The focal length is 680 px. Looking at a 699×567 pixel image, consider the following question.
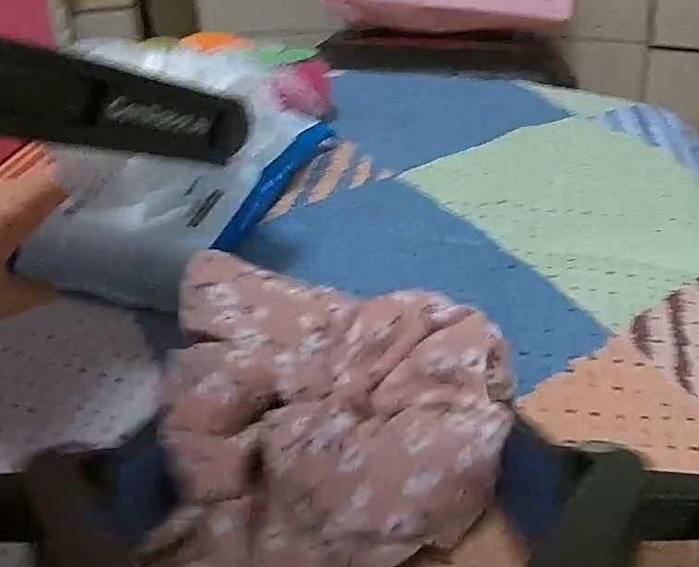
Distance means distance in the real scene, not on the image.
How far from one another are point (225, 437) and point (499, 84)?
0.308 metres

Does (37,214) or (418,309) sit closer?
(418,309)

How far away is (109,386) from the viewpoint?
190 millimetres

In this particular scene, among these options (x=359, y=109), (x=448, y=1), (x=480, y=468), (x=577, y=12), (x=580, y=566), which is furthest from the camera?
(x=577, y=12)

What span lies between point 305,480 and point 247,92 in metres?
0.145

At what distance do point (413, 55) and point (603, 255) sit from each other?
66.3cm

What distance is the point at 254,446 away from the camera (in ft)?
0.403

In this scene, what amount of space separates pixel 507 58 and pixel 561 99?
48.9 cm

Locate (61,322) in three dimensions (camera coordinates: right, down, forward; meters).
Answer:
(-0.096, 0.013, 0.216)

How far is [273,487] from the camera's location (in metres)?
0.120

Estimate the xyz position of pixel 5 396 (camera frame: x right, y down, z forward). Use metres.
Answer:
(-0.103, 0.034, 0.186)

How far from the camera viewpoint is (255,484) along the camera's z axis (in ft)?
0.399

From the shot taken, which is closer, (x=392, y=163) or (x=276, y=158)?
(x=276, y=158)

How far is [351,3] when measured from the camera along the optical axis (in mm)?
827

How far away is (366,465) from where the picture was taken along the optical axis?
117 millimetres

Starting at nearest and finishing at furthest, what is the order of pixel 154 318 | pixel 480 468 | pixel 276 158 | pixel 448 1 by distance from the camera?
pixel 480 468
pixel 154 318
pixel 276 158
pixel 448 1

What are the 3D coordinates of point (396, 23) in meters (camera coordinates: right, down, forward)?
(0.063, -0.339, 0.854)

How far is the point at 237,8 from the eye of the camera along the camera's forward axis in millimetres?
1000

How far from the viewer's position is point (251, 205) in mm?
247

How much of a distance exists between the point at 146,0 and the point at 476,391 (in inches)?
32.78

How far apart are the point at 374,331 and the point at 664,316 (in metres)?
0.114

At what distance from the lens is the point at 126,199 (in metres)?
0.244

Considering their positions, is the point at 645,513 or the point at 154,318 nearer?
the point at 645,513
